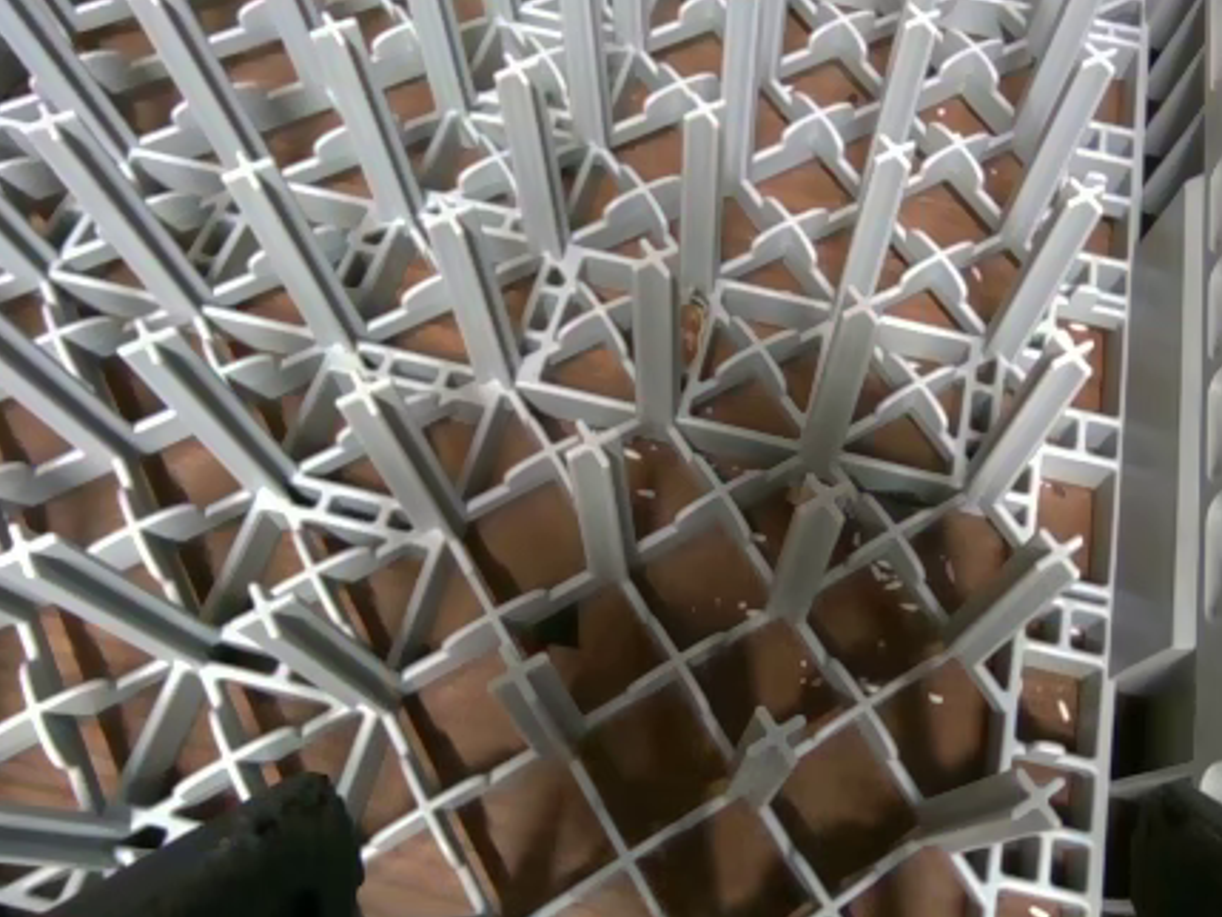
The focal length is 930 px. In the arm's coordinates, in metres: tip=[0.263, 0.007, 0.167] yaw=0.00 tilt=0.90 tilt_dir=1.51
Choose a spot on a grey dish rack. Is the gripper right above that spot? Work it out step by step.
Grey dish rack: pixel (682, 414)
Going straight down, the gripper lands at: (686, 896)
Error right in the picture ≈ -0.007 m
Error up in the picture ≈ 0.145 m
Picture right, in the arm's axes = (cos(yaw), sin(yaw)) = (cos(0.00), sin(0.00)) = (1.000, 0.000)
Picture up, in the arm's axes = (-sin(yaw), cos(yaw)) = (0.000, 1.000)
Move = error right * picture right + error up * picture up = -0.007 * (1.000, 0.000) + 0.145 * (0.000, 1.000) = (-0.007, 0.145) m
Target = tip + move = (0.263, 0.007) + (-0.007, 0.145) = (0.256, 0.152) m
Length of the move = sqrt((-0.007)^2 + 0.145^2) = 0.145 m
Lined up (within 0.02 m)? 0.145 >= 0.02, so no
